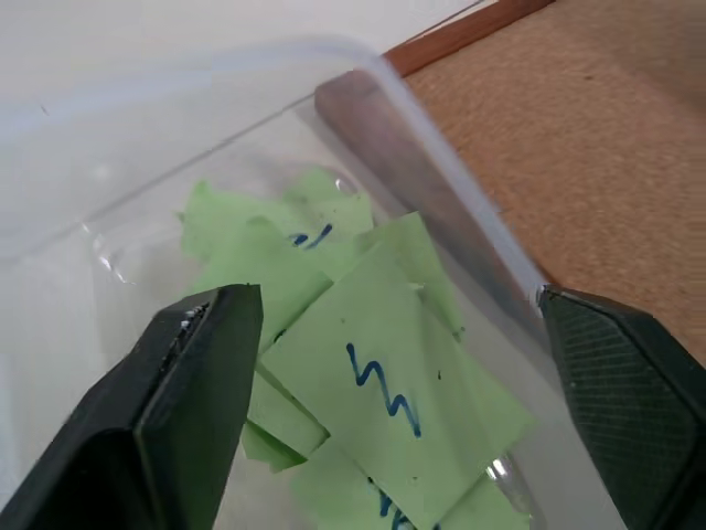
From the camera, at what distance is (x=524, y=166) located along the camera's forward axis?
21.9cm

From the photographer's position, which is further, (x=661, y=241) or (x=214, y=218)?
(x=661, y=241)

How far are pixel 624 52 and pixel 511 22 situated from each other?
2.85 inches

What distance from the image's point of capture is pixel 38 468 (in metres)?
0.05

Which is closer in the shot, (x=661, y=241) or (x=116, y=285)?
(x=116, y=285)

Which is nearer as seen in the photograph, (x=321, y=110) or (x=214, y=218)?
(x=214, y=218)

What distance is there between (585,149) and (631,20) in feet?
0.43

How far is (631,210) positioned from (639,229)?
1.1cm

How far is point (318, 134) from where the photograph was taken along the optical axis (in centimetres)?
22.1

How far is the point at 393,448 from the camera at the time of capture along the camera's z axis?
0.13 metres

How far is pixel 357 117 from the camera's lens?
223 mm

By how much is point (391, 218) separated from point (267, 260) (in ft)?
0.23

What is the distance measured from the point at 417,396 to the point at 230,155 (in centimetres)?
14.3

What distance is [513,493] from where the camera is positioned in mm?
145

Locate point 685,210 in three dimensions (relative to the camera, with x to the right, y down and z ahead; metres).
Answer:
(0.164, -0.028, 0.211)

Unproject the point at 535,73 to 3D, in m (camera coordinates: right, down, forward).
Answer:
(0.108, -0.115, 0.253)

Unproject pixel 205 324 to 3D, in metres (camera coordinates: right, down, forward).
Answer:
(-0.024, 0.009, 0.072)

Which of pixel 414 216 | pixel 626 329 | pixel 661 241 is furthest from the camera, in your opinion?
pixel 661 241

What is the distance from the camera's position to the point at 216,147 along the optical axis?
210 millimetres

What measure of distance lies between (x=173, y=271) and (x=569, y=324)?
0.15 meters

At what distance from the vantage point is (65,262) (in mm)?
180

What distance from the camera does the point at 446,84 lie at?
0.24 m

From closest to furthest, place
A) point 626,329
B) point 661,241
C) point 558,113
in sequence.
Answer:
1. point 626,329
2. point 661,241
3. point 558,113
